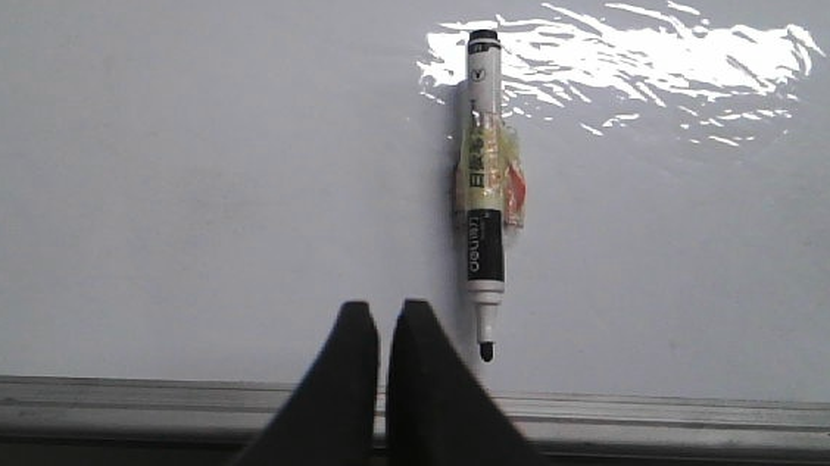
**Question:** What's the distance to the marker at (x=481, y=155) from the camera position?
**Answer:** 0.295 m.

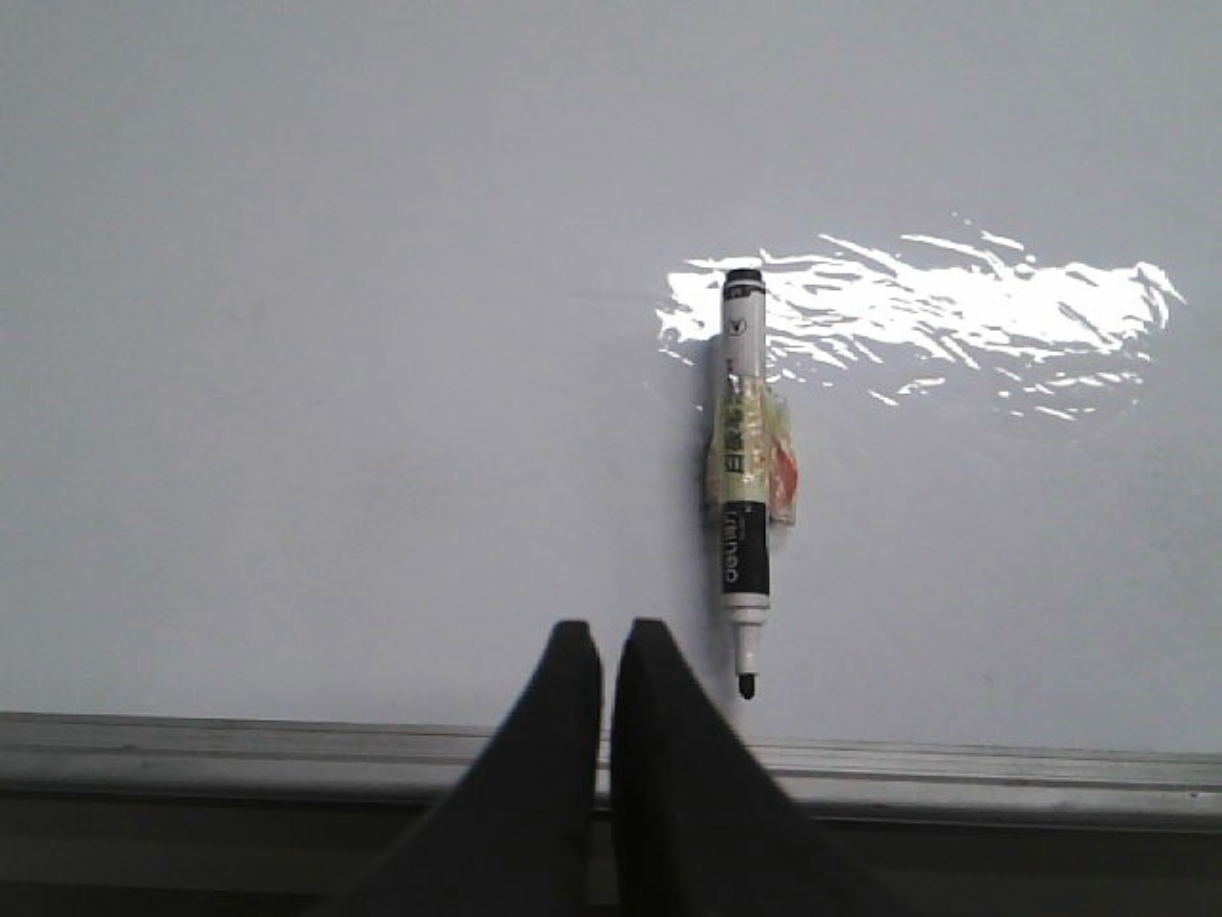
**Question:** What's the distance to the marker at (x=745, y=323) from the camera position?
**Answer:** 0.307 m.

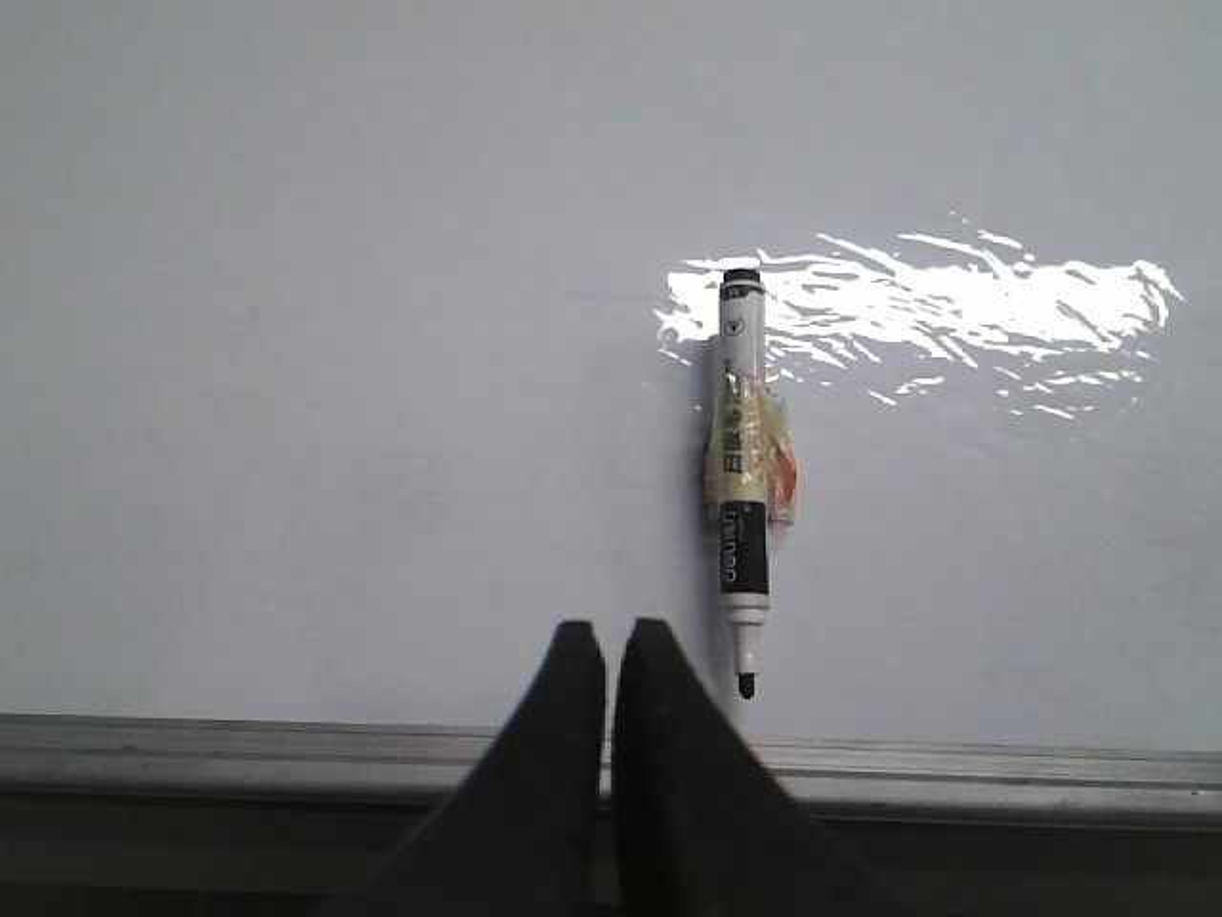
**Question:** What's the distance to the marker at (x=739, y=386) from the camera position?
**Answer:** 0.302 m.

